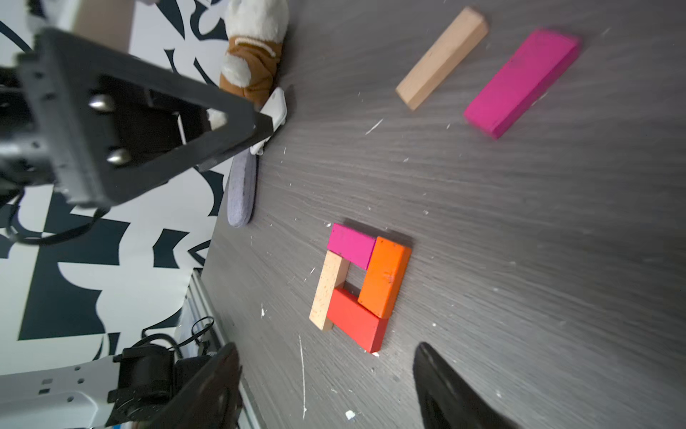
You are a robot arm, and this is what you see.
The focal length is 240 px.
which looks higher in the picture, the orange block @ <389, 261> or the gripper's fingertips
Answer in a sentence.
The orange block @ <389, 261> is higher in the picture.

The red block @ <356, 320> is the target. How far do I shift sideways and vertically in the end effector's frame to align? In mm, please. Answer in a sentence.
To center the red block @ <356, 320> on the tool axis, the gripper moves 22 millimetres to the right and 91 millimetres down.

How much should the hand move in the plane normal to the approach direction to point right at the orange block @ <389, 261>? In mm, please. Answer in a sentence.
The sideways and vertical offset from the gripper's axis to the orange block @ <389, 261> is 49 millimetres to the right and 36 millimetres down.

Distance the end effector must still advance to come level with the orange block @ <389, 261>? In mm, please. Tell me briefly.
105 millimetres from the fingertips.

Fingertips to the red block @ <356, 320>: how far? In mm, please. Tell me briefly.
My estimate: 133 millimetres.

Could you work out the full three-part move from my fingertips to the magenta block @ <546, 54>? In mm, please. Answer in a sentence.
You'd move 132 millimetres to the right, 105 millimetres up and 112 millimetres forward.

